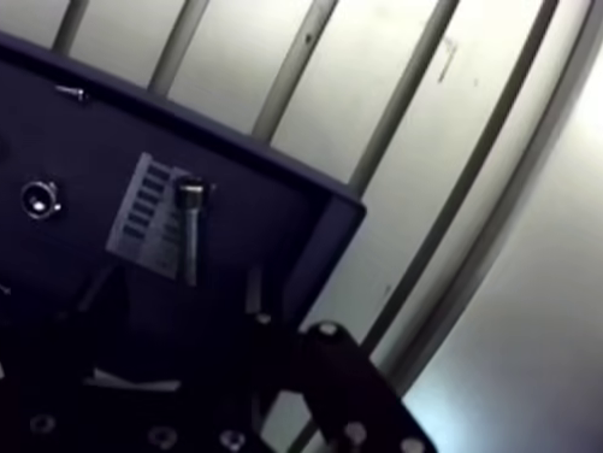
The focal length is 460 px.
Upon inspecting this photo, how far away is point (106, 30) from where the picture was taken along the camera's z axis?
174 millimetres

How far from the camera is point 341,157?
0.677 ft

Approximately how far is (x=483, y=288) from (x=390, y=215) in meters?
0.066

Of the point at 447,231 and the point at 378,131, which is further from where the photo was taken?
the point at 447,231

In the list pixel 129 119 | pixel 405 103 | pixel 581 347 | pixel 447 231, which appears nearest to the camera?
pixel 129 119

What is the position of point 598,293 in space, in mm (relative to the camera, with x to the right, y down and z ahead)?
(186, 40, 242)

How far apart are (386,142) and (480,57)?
63mm

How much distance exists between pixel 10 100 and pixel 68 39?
38 millimetres

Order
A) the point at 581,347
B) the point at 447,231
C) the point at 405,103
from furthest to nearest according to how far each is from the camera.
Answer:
the point at 581,347 → the point at 447,231 → the point at 405,103

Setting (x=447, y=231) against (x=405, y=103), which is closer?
(x=405, y=103)

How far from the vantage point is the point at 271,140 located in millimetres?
202

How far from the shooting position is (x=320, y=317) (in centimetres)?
23.4

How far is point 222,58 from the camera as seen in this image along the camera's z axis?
18.5 cm

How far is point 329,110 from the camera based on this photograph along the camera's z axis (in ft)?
0.651

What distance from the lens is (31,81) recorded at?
6.74 inches

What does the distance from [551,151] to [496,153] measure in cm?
3.1

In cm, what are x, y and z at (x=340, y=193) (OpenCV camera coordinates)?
(1.5, -1.3, 18.1)

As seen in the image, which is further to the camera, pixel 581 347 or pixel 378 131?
pixel 581 347

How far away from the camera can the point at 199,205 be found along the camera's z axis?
188mm

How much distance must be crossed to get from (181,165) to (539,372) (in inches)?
9.70

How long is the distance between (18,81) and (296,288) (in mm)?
156

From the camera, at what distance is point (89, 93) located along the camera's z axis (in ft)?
0.573

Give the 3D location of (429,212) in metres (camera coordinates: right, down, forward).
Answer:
(0.063, -0.007, 0.221)
